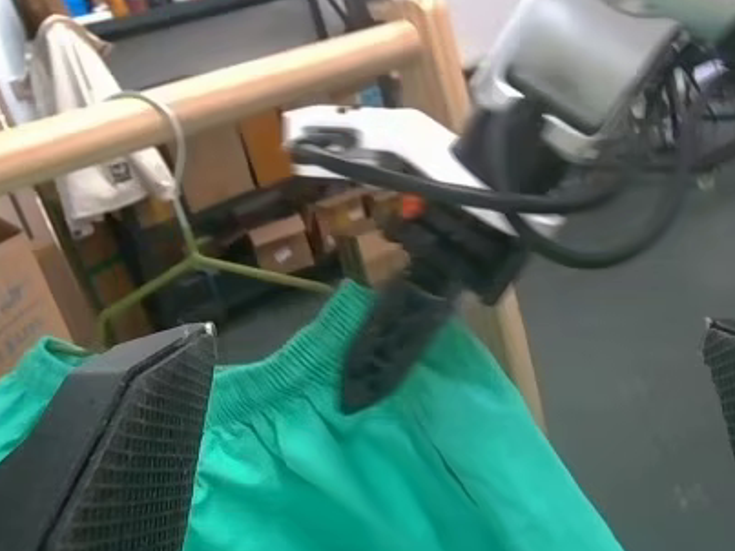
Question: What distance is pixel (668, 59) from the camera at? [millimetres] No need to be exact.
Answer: 249

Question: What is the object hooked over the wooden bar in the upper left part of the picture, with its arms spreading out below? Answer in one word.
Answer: Hanger

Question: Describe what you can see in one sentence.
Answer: A green garment with an elastic waistband hangs on a hanger from a wooden rack, with another robot arm's dark gripper reaching toward it and cardboard boxes on shelves in the background.

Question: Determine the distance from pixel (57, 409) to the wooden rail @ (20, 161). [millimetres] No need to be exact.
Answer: 295

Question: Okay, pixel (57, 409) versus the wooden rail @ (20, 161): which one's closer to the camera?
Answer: pixel (57, 409)

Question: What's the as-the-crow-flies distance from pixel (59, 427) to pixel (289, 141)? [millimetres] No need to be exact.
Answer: 215

